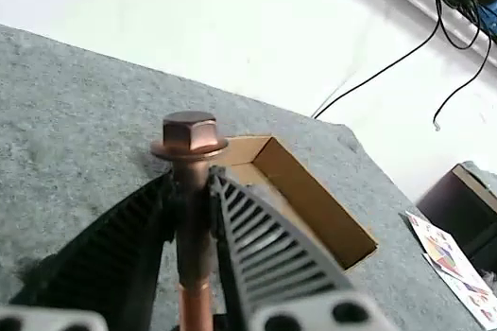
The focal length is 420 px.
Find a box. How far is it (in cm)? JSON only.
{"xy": [256, 159], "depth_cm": 48.0}
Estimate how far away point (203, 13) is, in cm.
53.2
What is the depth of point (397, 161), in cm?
111.6
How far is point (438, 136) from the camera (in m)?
1.126
